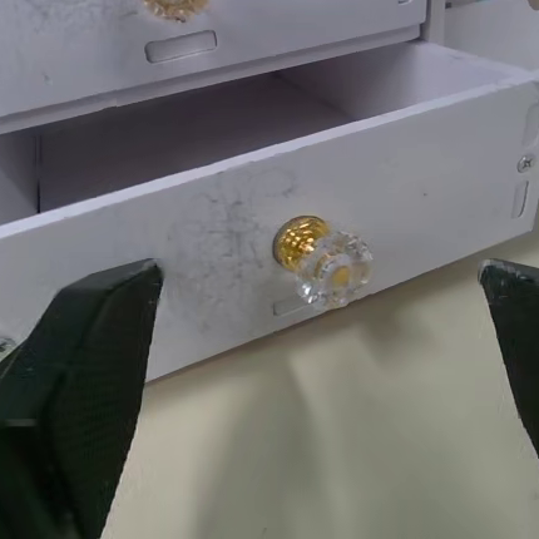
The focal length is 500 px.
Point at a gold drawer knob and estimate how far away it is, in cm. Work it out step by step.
Pixel: (329, 260)
Opposite edges: (286, 223), (356, 293)
Size in the image = √((356 − 286)² + (293 − 223)²) = 99 px
Physical size ≈ 2.2 cm
Distance = focal length × physical size ÷ size in the image = 500 × 2.2 ÷ 99 = 11.1 cm
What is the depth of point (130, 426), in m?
0.079
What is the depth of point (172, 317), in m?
0.114
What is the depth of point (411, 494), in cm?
10.3
